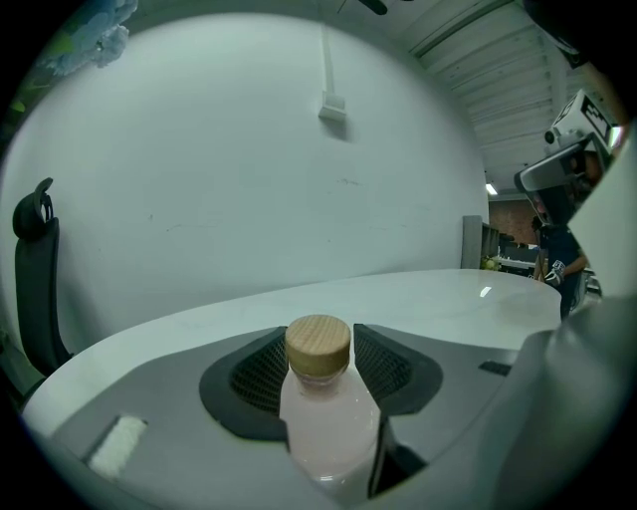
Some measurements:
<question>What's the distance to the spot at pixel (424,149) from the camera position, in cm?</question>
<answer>57.2 centimeters</answer>
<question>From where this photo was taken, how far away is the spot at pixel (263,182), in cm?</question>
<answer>36.4 centimeters</answer>
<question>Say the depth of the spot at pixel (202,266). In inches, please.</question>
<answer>13.1 inches</answer>
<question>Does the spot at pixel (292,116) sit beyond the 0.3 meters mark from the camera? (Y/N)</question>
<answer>Y</answer>
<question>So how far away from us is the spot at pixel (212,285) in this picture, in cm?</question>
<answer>34.7 centimeters</answer>
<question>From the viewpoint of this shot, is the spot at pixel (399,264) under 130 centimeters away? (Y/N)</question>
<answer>Y</answer>
